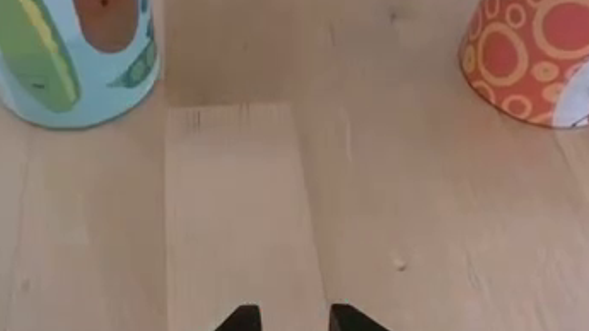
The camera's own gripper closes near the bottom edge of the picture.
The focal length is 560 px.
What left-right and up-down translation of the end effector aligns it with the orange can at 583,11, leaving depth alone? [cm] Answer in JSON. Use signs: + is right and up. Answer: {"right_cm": 9.1, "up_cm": 6.1}
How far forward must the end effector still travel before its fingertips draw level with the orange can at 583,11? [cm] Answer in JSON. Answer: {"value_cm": 7.8}
